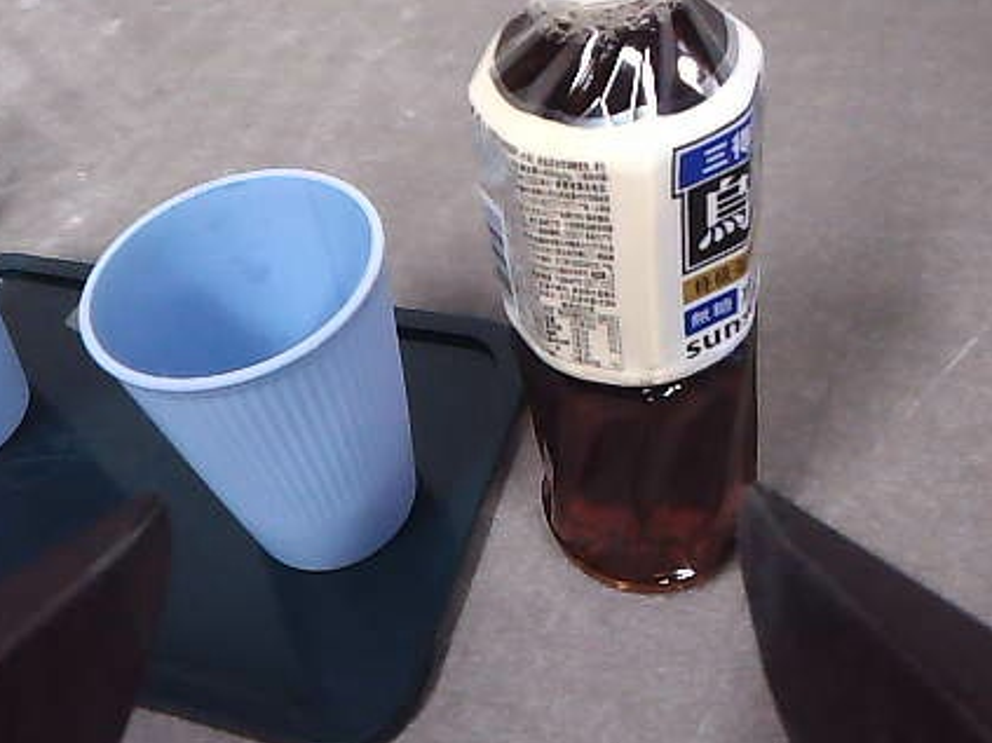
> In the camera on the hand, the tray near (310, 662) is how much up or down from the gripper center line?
5.8 in down
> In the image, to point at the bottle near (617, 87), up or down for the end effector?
Up
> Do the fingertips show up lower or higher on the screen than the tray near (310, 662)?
Higher
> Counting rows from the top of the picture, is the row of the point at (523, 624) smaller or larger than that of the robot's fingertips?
Larger
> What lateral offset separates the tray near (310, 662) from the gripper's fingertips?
1.7 in to the left
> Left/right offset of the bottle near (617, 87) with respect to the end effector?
1.2 in to the right
